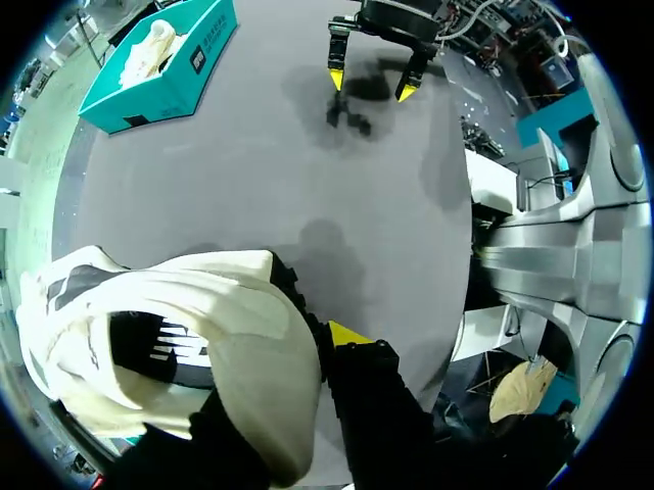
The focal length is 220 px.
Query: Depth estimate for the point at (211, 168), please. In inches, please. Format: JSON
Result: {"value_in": 13}
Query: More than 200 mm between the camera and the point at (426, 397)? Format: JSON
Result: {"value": true}
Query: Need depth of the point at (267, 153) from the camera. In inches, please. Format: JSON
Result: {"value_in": 14}
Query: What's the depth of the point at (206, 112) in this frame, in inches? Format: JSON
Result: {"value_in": 13}
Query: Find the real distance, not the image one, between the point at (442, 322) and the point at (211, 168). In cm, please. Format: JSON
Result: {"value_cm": 55}
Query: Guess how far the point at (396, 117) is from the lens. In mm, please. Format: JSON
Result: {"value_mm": 377}
